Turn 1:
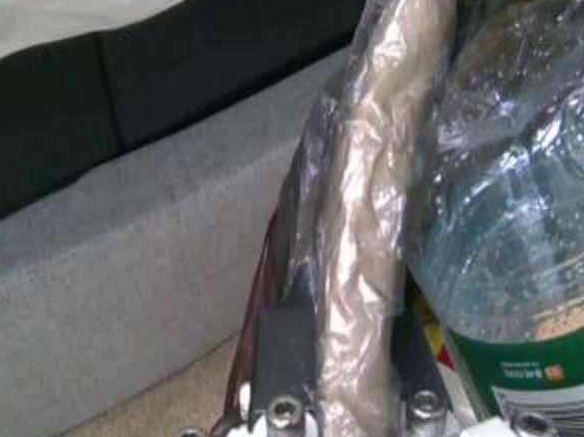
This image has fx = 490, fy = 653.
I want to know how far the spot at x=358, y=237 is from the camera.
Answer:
about 10.5 centimeters
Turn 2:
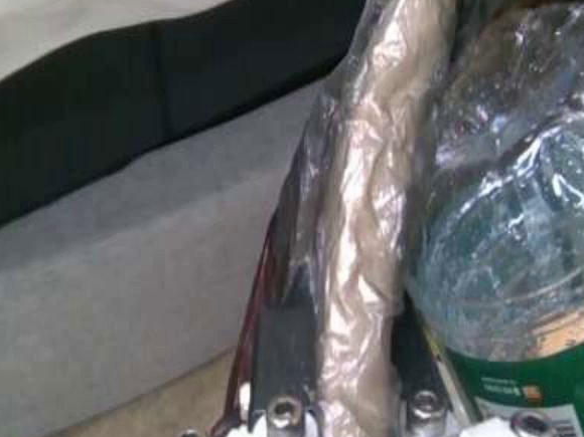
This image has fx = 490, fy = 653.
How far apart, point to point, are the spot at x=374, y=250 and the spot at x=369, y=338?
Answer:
about 1.4 centimeters
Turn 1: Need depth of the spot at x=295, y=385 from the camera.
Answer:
about 10.5 centimeters
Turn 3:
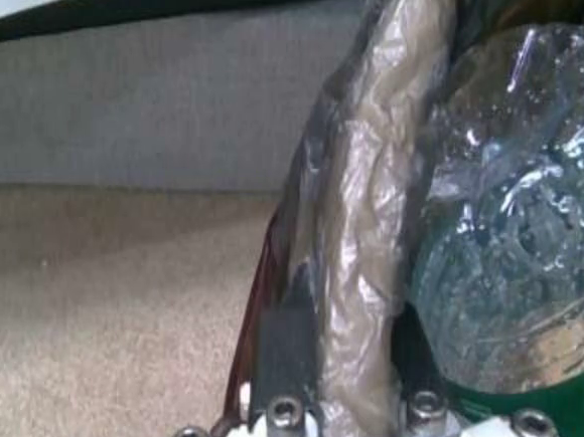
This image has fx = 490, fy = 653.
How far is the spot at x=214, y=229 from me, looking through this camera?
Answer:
about 53.4 centimeters
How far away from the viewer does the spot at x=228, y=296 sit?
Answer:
about 49.4 centimeters
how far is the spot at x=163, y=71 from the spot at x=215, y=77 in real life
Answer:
about 4.8 centimeters
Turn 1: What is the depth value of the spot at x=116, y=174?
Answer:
about 33.1 centimeters
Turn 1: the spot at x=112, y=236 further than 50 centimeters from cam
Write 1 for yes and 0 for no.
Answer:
0
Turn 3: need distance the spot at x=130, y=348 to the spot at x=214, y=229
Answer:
about 13.2 centimeters
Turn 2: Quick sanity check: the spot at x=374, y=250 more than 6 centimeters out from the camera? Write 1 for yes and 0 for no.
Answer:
1
